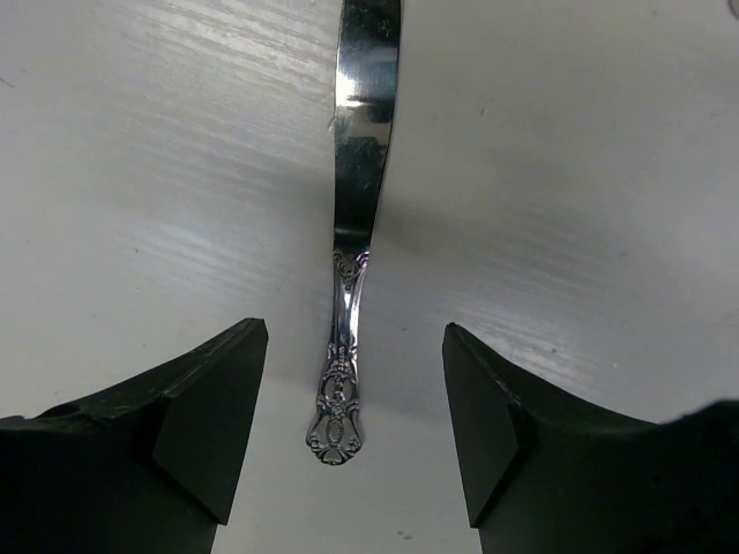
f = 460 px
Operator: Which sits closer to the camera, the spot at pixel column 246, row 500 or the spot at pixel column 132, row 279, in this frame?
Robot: That's the spot at pixel column 132, row 279.
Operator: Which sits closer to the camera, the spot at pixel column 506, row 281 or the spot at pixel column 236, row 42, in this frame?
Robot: That's the spot at pixel column 236, row 42.
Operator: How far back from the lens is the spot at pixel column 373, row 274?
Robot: I'd estimate 0.181 metres.
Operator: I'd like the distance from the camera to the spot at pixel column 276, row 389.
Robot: That's 0.205 metres.
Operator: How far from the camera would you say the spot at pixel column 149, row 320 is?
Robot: Roughly 0.193 metres from the viewpoint.
